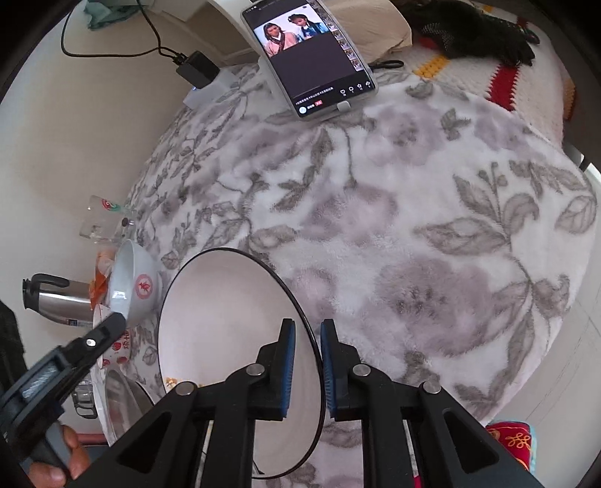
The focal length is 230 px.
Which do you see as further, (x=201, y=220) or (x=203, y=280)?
(x=201, y=220)

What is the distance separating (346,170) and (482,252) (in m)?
0.106

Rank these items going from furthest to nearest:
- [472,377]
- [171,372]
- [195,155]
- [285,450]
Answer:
1. [195,155]
2. [171,372]
3. [285,450]
4. [472,377]

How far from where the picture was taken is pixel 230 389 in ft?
0.214

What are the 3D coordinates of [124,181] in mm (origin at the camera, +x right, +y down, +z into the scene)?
(-468, -217, 434)

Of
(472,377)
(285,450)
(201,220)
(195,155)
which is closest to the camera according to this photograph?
(472,377)

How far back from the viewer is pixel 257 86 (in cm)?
24.3

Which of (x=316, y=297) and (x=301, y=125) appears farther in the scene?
(x=301, y=125)

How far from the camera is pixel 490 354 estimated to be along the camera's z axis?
0.090 meters

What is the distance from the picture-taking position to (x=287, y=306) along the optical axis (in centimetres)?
13.5

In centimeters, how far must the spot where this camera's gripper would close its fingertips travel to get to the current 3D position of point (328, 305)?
2.2

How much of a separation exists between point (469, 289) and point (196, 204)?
267 mm

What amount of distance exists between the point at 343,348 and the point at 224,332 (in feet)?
0.347

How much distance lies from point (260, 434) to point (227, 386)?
105 millimetres

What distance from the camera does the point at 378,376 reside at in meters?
0.072

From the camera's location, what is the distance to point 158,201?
305 millimetres

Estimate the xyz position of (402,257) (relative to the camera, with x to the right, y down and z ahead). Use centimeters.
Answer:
(5.7, -0.4, 12.6)

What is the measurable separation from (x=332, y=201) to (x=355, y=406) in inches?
5.02

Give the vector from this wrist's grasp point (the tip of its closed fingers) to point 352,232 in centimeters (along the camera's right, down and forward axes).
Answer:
(2.9, -5.7, 1.4)

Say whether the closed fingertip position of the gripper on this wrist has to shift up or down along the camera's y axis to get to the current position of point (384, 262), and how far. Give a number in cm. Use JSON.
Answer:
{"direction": "up", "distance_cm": 3.8}

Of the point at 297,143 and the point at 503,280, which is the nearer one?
the point at 503,280

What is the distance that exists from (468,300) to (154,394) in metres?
0.366

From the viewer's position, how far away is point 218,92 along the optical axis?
29.4 centimetres

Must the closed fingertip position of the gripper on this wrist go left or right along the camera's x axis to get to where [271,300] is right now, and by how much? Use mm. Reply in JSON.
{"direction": "left", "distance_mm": 22}

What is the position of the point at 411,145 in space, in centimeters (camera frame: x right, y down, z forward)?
(7.4, -8.3, 13.3)

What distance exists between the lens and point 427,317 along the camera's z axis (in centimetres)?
11.3

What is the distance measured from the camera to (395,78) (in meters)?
0.146
